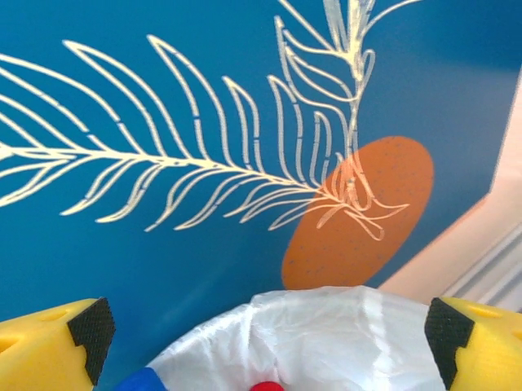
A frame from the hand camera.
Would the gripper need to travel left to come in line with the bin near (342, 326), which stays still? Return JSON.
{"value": false}

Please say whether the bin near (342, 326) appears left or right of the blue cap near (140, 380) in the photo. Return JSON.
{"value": "right"}

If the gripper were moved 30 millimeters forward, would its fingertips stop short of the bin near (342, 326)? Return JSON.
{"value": true}

